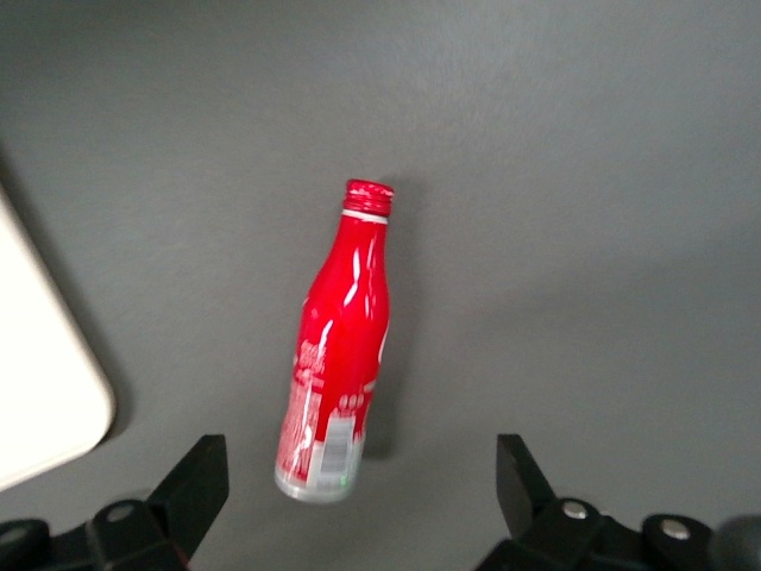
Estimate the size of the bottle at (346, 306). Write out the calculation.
True size ≈ 17.4 cm
Edges: (311, 503), (370, 181)
Size in the image = √((370 - 311)² + (503 - 181)²) = 327 px
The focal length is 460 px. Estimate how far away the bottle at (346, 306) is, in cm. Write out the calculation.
Distance = focal length · true size / size in the image = 460 · 17.4 / 327 = 24.5 cm
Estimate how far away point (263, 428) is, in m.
0.298
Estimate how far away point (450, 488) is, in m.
0.300
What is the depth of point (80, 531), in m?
0.098
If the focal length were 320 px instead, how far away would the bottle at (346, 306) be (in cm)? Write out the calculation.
Distance = focal length · true size / size in the image = 320 · 17.4 / 327 = 17.0 cm
